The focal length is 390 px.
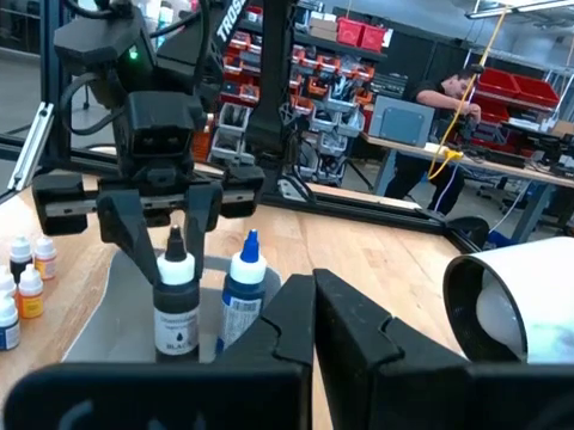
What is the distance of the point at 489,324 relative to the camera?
0.35m

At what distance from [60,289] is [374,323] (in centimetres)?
38.5

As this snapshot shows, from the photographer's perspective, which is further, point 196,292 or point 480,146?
point 480,146

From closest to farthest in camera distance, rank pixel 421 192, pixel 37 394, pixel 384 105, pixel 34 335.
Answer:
pixel 37 394, pixel 34 335, pixel 384 105, pixel 421 192

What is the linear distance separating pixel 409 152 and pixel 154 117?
2075mm

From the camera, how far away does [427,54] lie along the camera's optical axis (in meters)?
3.54

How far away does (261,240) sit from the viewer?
0.57 m

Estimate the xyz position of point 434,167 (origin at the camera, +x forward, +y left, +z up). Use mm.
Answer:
(2368, -885, 283)

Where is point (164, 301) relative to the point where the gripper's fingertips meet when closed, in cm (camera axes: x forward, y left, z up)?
(18.7, 10.1, -4.7)

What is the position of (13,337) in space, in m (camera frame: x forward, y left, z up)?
(0.293, 0.213, -0.095)

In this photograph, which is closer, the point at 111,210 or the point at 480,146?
the point at 111,210

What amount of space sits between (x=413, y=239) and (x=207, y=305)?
46.1 cm

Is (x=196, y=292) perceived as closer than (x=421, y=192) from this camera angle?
Yes

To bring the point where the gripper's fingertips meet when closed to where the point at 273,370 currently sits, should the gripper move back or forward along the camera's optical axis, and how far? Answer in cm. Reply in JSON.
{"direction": "back", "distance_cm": 7.3}

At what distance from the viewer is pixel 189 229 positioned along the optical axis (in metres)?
0.31

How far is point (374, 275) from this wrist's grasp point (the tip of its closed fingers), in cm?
45.9

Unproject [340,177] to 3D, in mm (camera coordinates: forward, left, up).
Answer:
(2348, -317, 224)

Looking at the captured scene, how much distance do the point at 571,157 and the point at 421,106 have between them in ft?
5.63

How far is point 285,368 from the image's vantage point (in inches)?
1.42

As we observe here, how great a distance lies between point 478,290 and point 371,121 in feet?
6.35

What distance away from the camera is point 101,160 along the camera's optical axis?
0.69m

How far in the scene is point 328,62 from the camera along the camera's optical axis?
7.037ft

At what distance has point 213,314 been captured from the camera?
358 mm

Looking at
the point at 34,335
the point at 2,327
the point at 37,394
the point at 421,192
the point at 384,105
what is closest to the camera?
the point at 37,394

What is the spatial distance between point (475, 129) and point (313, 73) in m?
1.35

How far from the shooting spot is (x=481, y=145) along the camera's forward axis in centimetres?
273.0

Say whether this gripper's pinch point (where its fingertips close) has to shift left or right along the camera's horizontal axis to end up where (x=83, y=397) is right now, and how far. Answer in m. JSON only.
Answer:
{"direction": "left", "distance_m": 0.026}
